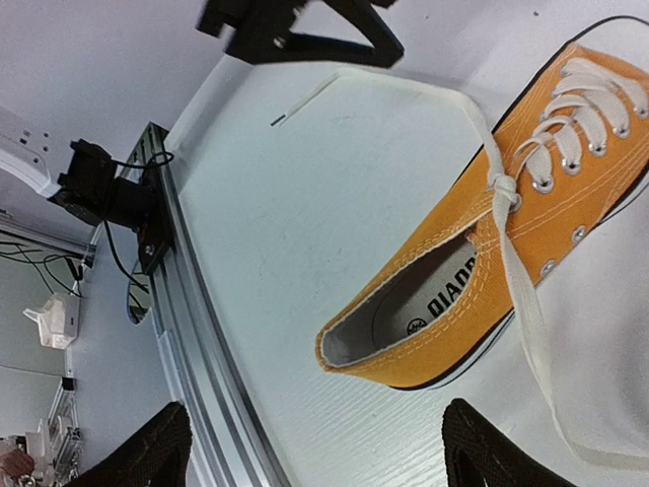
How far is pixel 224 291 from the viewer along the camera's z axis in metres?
0.322

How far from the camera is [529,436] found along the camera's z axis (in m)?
0.135

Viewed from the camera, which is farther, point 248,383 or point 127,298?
point 127,298

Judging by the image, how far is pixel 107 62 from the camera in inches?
17.22

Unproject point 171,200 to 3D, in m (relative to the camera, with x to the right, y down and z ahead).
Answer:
(-0.195, -0.059, 0.439)

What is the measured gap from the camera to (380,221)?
0.230m

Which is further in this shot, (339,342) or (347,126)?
(347,126)

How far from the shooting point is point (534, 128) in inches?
5.33

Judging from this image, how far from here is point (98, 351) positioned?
1.644ft

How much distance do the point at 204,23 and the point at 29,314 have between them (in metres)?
0.765

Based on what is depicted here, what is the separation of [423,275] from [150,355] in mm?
351

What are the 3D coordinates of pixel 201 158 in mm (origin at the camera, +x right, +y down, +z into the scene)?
(-152, -112, 433)

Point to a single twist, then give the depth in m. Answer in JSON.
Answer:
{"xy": [499, 187], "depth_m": 0.116}

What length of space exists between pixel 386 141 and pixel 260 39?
0.420ft

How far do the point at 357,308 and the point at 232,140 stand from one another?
308mm

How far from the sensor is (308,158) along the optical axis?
294mm

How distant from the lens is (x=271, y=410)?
0.246 meters

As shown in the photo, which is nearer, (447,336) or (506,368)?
(447,336)
